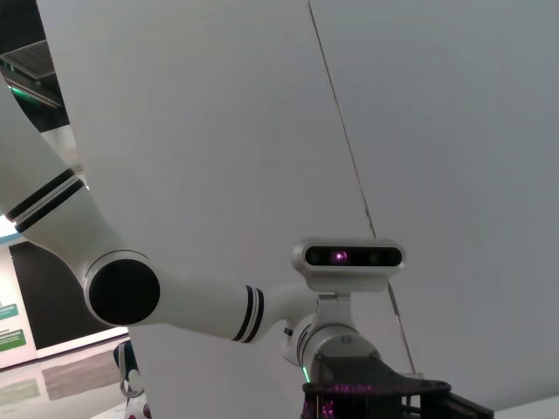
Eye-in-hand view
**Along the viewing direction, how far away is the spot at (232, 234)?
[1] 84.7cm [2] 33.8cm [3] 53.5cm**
[1] 84.7cm

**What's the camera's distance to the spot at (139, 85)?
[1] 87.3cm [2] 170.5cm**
[1] 87.3cm

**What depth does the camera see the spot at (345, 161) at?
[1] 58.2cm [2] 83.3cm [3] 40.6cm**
[2] 83.3cm

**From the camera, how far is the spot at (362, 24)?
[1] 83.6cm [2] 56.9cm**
[1] 83.6cm

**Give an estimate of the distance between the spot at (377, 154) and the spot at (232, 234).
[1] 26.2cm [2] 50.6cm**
[1] 26.2cm

